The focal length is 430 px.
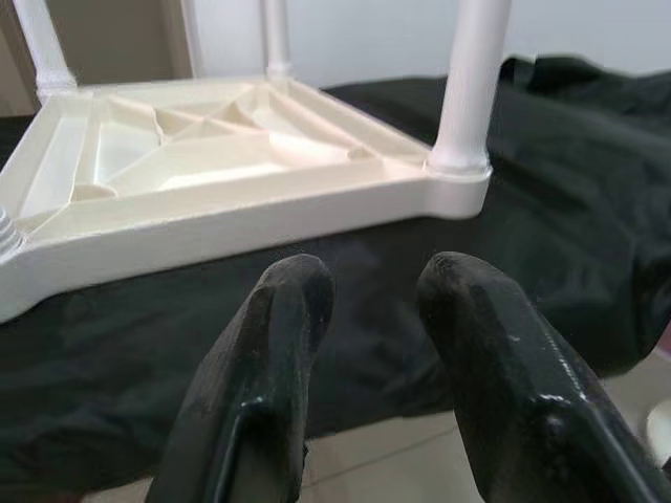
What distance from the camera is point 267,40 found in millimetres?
671

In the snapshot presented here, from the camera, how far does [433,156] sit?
336 millimetres

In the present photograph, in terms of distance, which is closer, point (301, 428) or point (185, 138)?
point (301, 428)

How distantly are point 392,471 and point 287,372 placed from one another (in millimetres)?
902

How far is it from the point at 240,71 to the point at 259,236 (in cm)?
52.8

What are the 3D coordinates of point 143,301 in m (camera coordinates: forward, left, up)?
(0.247, 0.114, -0.029)

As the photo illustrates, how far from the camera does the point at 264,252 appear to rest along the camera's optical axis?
0.957ft

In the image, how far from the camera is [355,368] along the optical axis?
206mm

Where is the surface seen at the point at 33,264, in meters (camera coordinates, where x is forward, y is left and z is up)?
(0.233, 0.168, -0.008)

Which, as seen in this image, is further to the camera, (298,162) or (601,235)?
(298,162)

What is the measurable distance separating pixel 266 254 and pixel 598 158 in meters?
0.331

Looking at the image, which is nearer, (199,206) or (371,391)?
(371,391)

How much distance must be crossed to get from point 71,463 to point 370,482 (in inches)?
30.72

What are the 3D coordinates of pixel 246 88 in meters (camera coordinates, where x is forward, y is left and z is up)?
(0.628, 0.136, 0.240)

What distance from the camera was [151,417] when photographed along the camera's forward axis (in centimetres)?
18.6

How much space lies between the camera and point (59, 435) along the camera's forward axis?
180 mm

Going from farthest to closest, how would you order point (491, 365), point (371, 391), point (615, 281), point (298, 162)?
point (298, 162) → point (615, 281) → point (371, 391) → point (491, 365)

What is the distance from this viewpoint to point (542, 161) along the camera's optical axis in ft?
1.322

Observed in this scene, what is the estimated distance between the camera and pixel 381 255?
0.288 metres

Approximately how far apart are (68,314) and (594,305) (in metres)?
0.304

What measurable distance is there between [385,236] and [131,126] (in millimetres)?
389

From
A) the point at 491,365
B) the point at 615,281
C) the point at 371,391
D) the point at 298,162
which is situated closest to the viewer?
the point at 491,365

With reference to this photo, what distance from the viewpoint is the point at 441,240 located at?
307 mm
